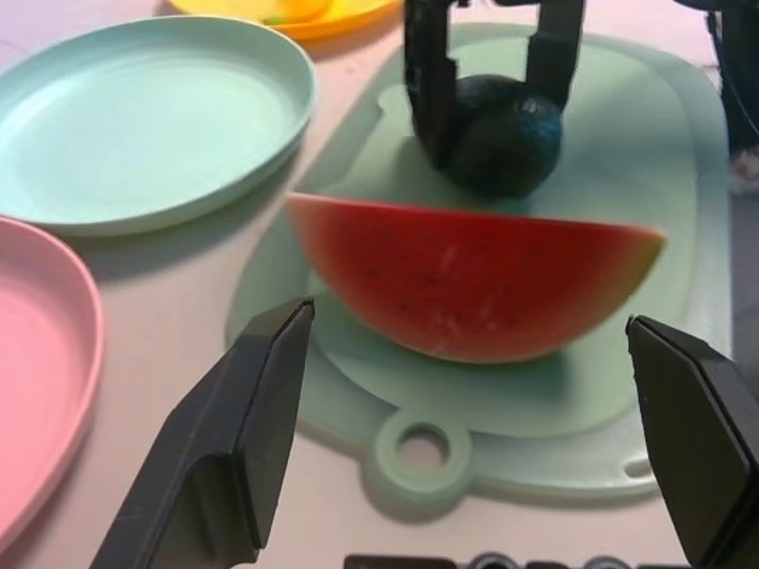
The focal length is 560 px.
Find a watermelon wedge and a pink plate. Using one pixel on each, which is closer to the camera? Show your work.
Watermelon wedge: pixel (460, 287), depth ≈ 19.9 cm
Pink plate: pixel (37, 334), depth ≈ 24.6 cm
Comparison: 19.9 < 24.6
Closer: watermelon wedge
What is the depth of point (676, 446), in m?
0.10
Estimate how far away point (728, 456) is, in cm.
8.4
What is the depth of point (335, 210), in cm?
19.7
